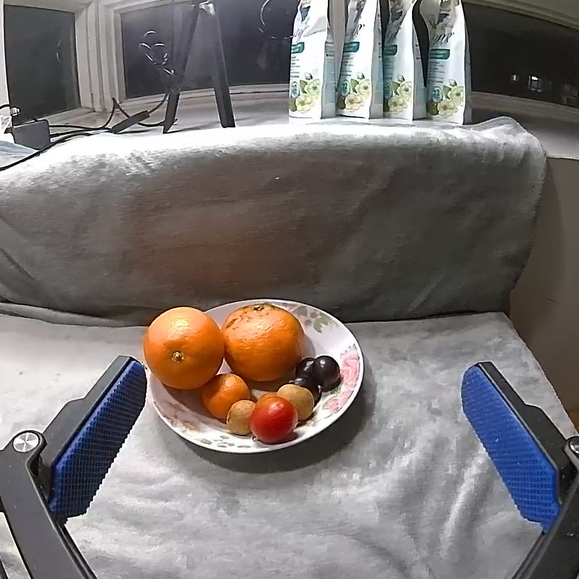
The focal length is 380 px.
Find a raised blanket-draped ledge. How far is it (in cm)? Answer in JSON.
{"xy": [224, 229], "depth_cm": 34.5}
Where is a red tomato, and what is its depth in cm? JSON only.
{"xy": [274, 420], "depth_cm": 23.0}
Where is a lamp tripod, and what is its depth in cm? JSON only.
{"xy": [219, 67], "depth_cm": 38.0}
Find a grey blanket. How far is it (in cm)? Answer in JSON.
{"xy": [299, 544], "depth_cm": 18.6}
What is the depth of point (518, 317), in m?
0.416
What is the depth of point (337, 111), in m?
0.496
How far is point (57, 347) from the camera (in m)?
0.355
